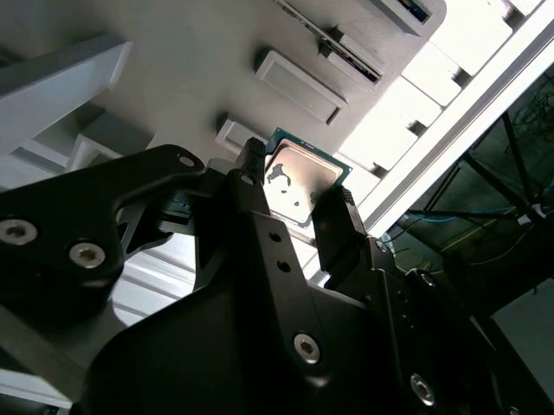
length of the grey moulded fixture plate at x=286, y=77	2.2in
the grey moulded fixture plate at x=286, y=77 span across	0.7in
